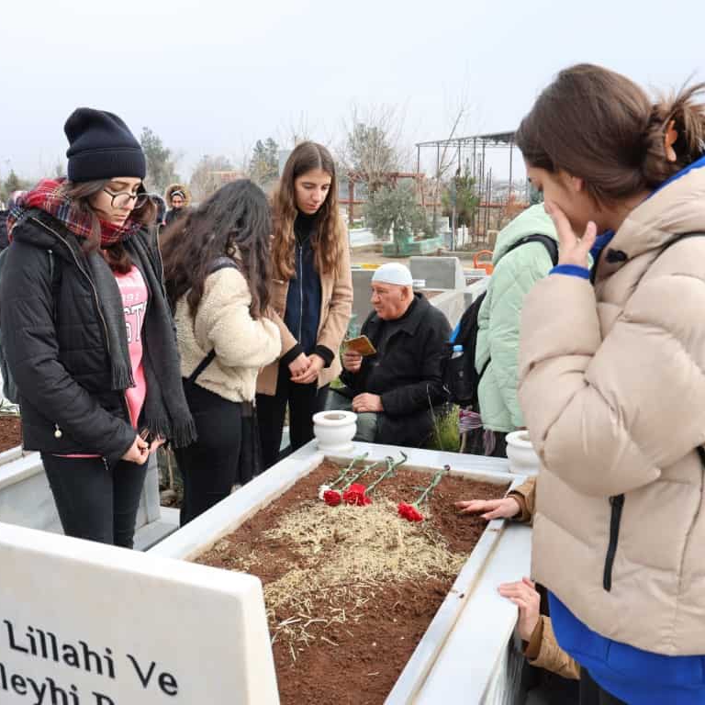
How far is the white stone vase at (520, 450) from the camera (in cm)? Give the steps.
Edge pixels: (515, 430), (527, 476)
Actual size ≈ 15.2 cm
Size in pixels = sqrt((527 - 515)^2 + (476 - 430)^2) = 48 px
Focal length ≈ 780 px
Depth = focal length * actual size / size in pixels = 780 * 15.2 / 48 = 247.0 cm
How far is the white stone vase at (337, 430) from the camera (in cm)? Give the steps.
Edge pixels: (313, 430), (357, 430)
Actual size ≈ 15.8 cm
Size in pixels = 357 - 313 = 44 px
Depth = focal length * actual size / size in pixels = 780 * 15.8 / 44 = 280.1 cm
